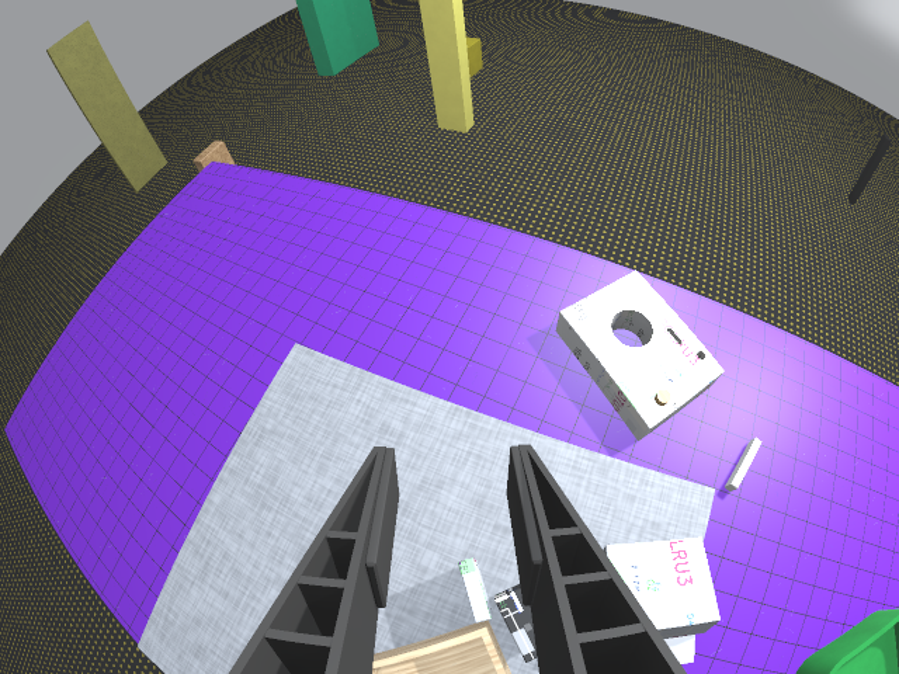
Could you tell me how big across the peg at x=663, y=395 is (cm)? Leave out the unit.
1.2

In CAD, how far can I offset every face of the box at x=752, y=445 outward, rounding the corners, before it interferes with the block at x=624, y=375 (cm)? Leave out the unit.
6.5

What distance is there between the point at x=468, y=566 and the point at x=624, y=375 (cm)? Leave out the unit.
19.6

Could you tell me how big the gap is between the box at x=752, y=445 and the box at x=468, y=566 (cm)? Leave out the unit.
21.9

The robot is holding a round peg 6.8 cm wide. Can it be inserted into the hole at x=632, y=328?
no

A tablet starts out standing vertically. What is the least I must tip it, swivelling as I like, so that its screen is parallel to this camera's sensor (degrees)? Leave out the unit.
58

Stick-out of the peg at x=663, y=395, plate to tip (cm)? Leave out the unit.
0.7

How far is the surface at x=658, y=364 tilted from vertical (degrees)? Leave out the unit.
90

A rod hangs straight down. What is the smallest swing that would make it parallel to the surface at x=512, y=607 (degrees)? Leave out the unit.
90

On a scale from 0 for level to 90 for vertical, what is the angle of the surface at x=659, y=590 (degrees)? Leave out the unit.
25

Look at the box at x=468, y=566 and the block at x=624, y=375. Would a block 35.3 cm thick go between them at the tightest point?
no

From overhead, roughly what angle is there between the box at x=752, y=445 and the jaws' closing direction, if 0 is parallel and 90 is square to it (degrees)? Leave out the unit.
45

